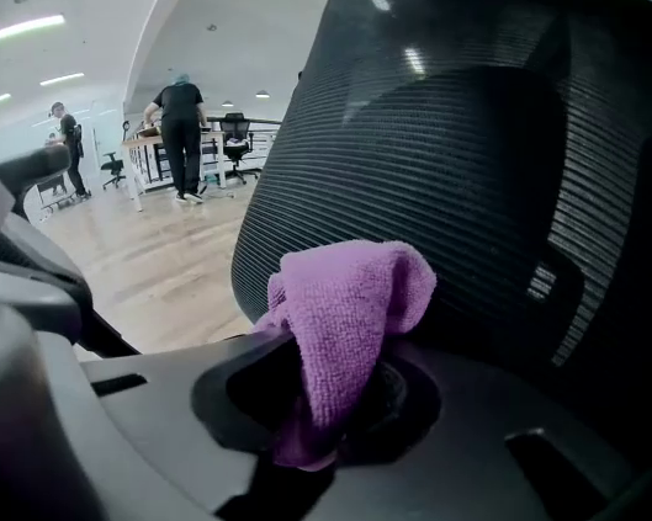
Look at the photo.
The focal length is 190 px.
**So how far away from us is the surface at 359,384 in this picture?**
79 millimeters

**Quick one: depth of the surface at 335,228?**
110 millimeters

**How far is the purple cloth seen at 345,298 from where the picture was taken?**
78 millimeters

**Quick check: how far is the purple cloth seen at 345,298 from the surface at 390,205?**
53 millimeters

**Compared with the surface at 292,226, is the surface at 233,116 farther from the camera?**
yes

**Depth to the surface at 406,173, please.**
85 millimeters

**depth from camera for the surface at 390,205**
91 millimeters

